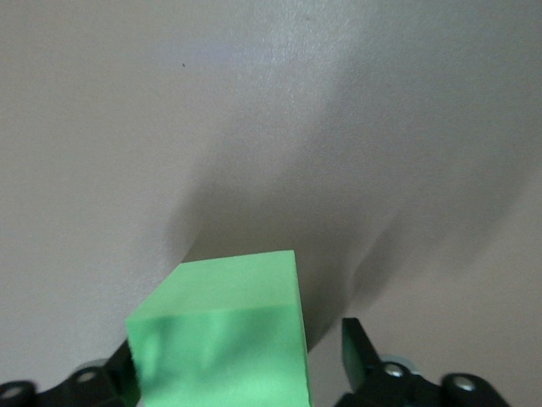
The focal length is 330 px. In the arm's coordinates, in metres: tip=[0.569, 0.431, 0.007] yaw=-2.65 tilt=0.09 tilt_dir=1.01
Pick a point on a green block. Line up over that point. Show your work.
Green block: pixel (217, 337)
Going straight down, the gripper lands at: (253, 316)
Offset right in the image ≈ -0.003 m
Offset up in the image ≈ 0.026 m (measured parallel to the ground, though from here the point appears below the landing spot)
Image right, in the arm's axes = (cos(yaw), sin(yaw)) = (cos(-2.65), sin(-2.65)) = (-0.882, -0.472)
Image up, in the arm's axes = (-sin(yaw), cos(yaw)) = (0.472, -0.882)
Move = offset right * image right + offset up * image up = -0.003 * (-0.882, -0.472) + 0.026 * (0.472, -0.882) = (0.015, -0.022) m
New position = tip + move = (0.569, 0.431) + (0.015, -0.022) = (0.584, 0.409) m
Distance to move = sqrt(0.015^2 + (-0.022)^2) = 0.027 m
Lined up to begin with (within 0.02 m)? 0.027 >= 0.02, so no
